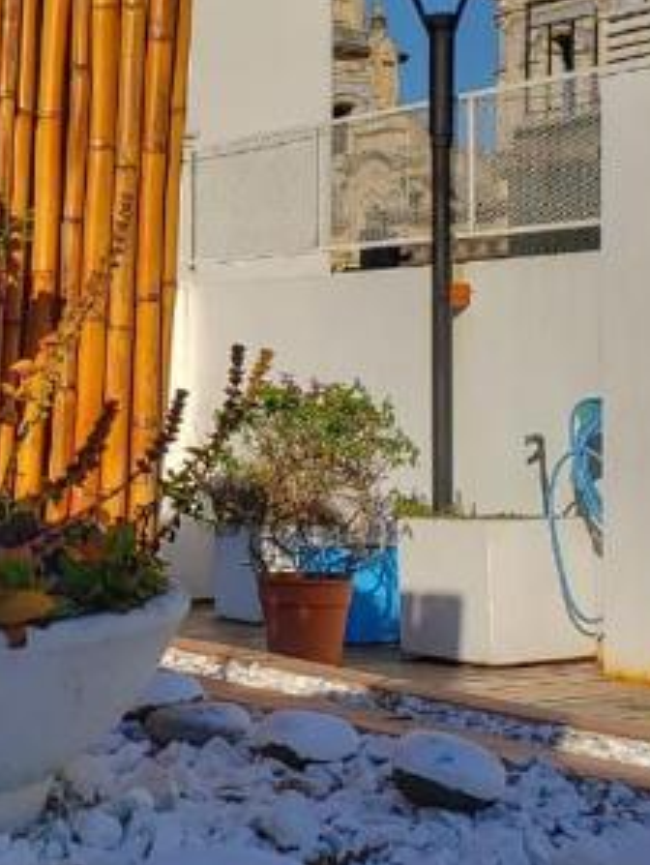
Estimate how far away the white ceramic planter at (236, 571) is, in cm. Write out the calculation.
Edges: (230, 529), (239, 624)
Actual span ≈ 39.1 cm
Span in pixels = sqrt((239 - 230)^2 + (624 - 529)^2) = 95 px
Focal length ≈ 1980 px
Distance = focal length * actual span / span in pixels = 1980 * 39.1 / 95 = 814.9 cm
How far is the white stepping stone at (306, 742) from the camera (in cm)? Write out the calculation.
Edges: (253, 737), (360, 738)
Actual span ≈ 15.0 cm
Span in pixels = sqrt((360 - 253)^2 + (738 - 737)^2) = 107 px
Distance = focal length * actual span / span in pixels = 1980 * 15.0 / 107 = 277.6 cm
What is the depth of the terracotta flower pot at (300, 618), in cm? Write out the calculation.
Edges: (304, 571), (304, 662)
Actual span ≈ 28.0 cm
Span in pixels = 662 - 571 = 91 px
Distance = focal length * actual span / span in pixels = 1980 * 28.0 / 91 = 609.2 cm
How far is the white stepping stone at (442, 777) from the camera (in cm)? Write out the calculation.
Edges: (392, 761), (506, 783)
Actual span ≈ 14.7 cm
Span in pixels = sqrt((506 - 392)^2 + (783 - 761)^2) = 116 px
Distance = focal length * actual span / span in pixels = 1980 * 14.7 / 116 = 250.9 cm
